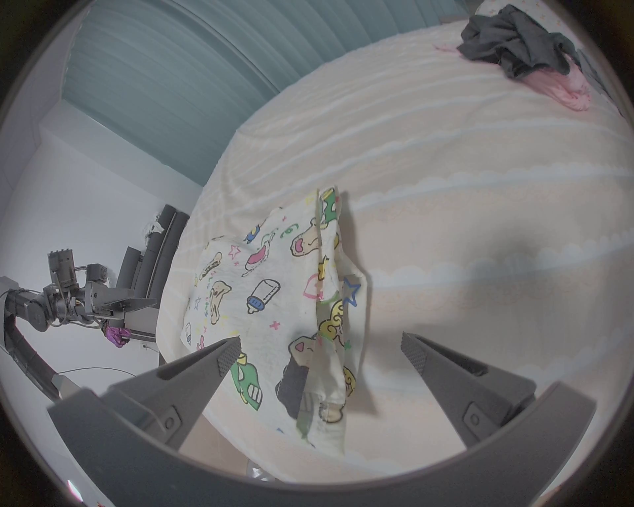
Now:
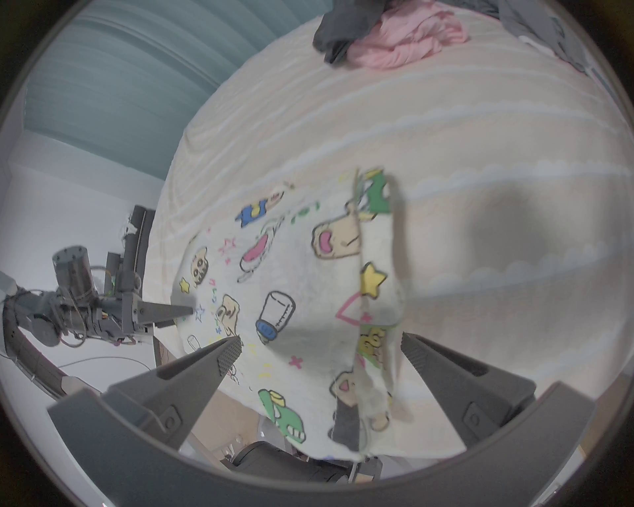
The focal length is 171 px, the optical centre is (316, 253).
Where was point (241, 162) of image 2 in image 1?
[446, 136]
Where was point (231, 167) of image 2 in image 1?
[416, 140]
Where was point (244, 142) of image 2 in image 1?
[427, 115]
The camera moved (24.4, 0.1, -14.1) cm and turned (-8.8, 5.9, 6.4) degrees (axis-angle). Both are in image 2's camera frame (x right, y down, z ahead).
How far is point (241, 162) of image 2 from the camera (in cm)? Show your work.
Same point in image 1: (446, 136)
Lens distortion: too large to triangulate
Depth ≈ 26.6 cm
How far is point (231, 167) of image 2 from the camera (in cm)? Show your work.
Same point in image 1: (416, 140)
Lens distortion: too large to triangulate
Depth ≈ 28.3 cm
